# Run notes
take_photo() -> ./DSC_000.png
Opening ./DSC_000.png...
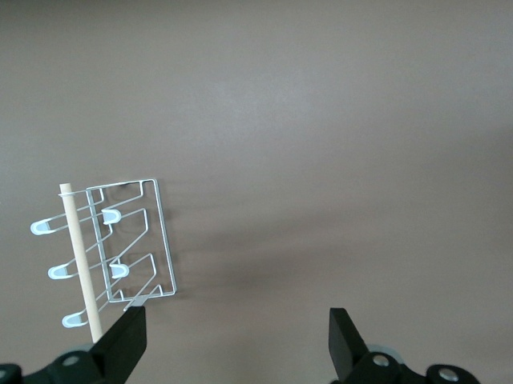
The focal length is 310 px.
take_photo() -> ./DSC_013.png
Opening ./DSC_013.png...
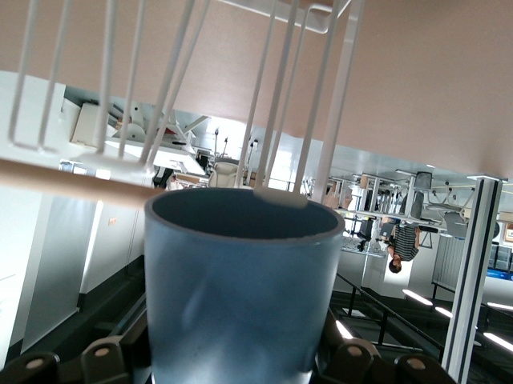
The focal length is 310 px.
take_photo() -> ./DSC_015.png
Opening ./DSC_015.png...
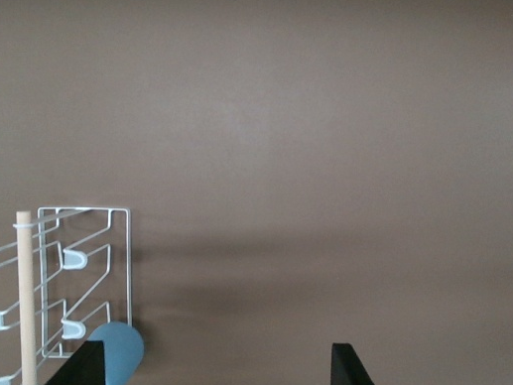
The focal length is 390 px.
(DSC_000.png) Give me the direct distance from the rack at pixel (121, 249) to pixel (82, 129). Around 9.2 in, point to point.
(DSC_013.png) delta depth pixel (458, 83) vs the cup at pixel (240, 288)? Just about 8.4 in.
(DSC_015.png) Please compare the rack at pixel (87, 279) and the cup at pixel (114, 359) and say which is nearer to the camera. It looks like the cup is nearer.
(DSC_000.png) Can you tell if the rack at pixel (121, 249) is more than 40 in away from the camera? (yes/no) No
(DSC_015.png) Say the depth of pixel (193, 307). 22.4 in or so.
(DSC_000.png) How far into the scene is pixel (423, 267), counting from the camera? I'd say 23.2 in.
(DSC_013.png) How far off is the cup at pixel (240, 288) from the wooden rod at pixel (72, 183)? It's about 4.4 in.
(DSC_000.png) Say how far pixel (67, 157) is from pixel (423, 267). About 27.5 in apart.
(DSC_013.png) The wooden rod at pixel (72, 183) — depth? About 6.0 in.
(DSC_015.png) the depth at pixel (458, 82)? 22.2 in, roughly.
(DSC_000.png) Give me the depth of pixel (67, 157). Looks like 22.4 in.
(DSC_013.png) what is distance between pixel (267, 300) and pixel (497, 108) I'd say 15.3 in.
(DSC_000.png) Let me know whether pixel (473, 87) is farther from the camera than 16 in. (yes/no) Yes
